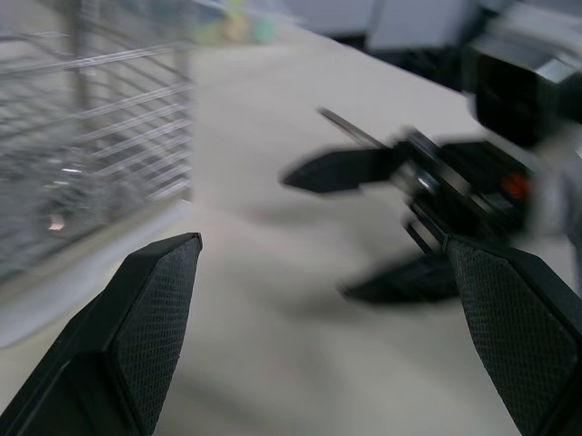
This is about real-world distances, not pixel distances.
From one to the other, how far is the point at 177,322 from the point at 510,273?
2.88 inches

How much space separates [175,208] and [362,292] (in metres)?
0.15

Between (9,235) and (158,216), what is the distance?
0.08m

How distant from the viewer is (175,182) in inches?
9.19

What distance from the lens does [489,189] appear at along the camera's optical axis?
0.16 metres

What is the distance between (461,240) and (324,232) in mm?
151

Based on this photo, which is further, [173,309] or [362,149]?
[362,149]

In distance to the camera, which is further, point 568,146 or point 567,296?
point 568,146

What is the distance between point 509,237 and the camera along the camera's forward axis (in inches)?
6.10

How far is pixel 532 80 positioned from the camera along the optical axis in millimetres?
132

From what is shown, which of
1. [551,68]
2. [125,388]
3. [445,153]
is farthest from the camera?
[445,153]

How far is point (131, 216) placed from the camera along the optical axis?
21.5 centimetres

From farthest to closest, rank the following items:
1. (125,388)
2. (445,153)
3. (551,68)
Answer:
1. (445,153)
2. (551,68)
3. (125,388)

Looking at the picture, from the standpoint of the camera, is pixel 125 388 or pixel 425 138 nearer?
pixel 125 388

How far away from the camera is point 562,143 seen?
0.14 meters

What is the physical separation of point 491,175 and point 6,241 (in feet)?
0.74

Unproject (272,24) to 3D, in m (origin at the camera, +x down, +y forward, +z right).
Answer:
(-0.296, 0.538, -0.028)

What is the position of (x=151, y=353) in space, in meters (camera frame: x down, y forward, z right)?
(0.026, 0.069, -0.027)

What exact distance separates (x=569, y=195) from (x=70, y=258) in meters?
0.24

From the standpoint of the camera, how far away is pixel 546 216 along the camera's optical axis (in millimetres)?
155

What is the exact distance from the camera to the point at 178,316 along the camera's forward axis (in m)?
0.08

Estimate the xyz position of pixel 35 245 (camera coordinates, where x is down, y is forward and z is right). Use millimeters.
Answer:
(13, 176, -127)

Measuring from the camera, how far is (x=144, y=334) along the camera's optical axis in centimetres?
6.6
